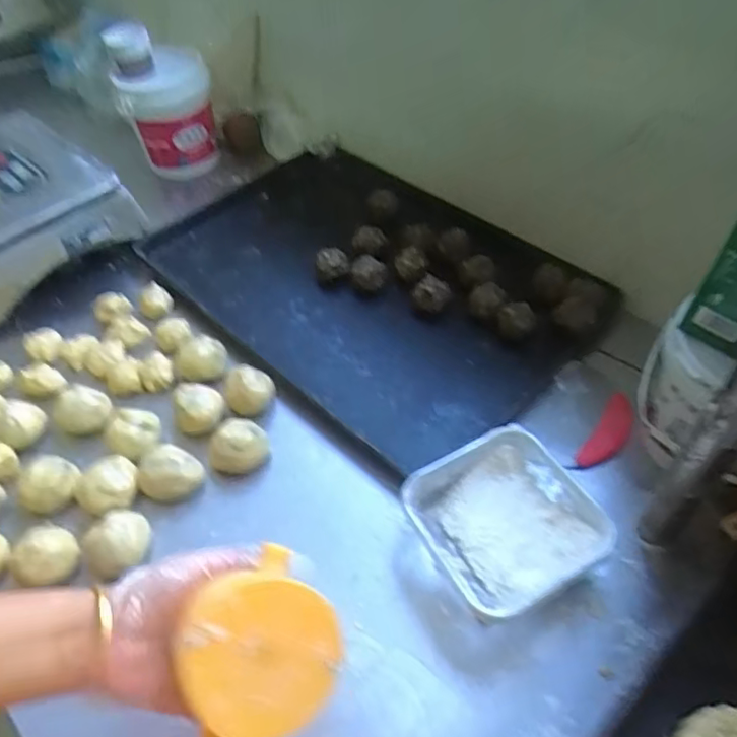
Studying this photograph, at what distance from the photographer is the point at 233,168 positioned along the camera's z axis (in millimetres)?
1042

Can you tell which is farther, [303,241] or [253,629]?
[303,241]

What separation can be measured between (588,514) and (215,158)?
841mm

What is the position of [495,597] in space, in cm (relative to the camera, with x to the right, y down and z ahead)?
(11.5, 20.7, 52.7)

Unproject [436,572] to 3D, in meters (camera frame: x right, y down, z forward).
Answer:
(0.066, 0.199, 0.568)

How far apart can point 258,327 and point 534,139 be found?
0.610 metres

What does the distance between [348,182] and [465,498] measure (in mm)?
605

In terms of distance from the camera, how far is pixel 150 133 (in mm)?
961

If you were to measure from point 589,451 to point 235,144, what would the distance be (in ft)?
2.581

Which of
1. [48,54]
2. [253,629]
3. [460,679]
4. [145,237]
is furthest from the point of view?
[48,54]

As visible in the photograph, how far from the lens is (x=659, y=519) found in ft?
1.799

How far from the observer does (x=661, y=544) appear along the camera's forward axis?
56.3cm

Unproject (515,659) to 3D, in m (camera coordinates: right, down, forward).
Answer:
(0.129, 0.257, 0.514)

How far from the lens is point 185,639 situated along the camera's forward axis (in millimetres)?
331

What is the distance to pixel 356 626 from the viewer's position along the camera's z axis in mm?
537

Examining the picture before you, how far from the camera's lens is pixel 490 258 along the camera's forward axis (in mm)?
788

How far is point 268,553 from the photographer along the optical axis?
1.293ft

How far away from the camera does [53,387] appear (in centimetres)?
70.7

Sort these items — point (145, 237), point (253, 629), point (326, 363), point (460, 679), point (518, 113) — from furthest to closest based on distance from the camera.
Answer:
point (518, 113) > point (145, 237) > point (326, 363) > point (460, 679) > point (253, 629)

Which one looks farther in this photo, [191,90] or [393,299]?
[191,90]

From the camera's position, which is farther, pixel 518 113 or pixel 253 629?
pixel 518 113

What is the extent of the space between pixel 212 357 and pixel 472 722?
18.48 inches

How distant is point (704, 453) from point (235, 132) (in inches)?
34.74
